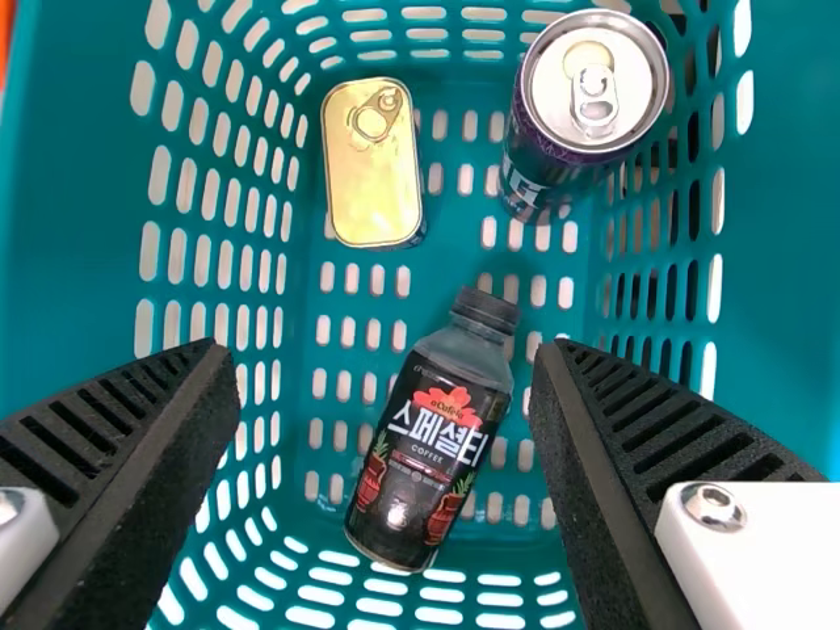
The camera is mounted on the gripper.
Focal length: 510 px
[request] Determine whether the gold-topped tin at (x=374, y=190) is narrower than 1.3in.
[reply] no
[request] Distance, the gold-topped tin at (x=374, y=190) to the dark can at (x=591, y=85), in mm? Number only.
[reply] 145
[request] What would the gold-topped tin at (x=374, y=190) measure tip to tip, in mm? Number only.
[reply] 101
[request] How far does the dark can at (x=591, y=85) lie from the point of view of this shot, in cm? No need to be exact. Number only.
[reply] 19
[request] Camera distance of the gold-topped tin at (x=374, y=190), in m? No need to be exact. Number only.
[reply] 0.30
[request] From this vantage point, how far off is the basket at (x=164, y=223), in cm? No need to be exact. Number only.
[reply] 23
